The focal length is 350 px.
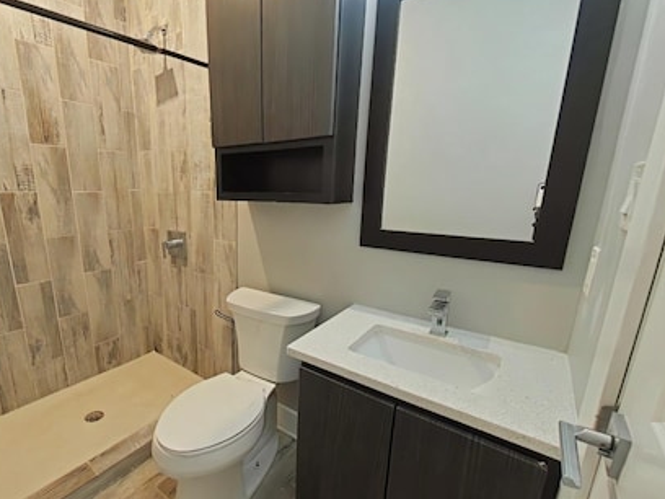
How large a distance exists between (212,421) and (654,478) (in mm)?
1163

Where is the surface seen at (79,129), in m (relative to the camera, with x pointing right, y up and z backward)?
(-1.43, 0.67, -1.71)

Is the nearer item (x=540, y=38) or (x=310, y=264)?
(x=540, y=38)

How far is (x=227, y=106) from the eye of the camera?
1417mm

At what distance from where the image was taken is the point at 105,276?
192 cm

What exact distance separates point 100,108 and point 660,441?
239 centimetres

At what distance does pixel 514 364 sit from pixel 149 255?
203 cm

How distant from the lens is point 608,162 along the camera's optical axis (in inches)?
43.7

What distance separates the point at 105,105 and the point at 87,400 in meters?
1.74

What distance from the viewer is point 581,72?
1101 millimetres

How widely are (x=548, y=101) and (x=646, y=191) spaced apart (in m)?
0.64

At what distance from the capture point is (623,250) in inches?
27.0

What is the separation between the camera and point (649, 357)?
0.55 meters

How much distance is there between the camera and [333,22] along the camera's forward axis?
1176 millimetres

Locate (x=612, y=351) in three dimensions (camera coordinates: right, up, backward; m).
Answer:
(0.41, -0.16, -0.63)

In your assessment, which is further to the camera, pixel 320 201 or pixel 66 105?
pixel 66 105

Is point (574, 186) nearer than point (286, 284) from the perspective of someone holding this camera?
Yes

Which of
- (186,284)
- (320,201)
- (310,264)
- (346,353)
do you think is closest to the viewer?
(346,353)

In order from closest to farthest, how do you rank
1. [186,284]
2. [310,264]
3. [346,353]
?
[346,353]
[310,264]
[186,284]

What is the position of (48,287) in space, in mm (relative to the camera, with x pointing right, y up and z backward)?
(-1623, -218, -1654)

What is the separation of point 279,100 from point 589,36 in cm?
88

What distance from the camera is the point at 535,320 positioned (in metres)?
1.22

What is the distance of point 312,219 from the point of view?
1.55 m
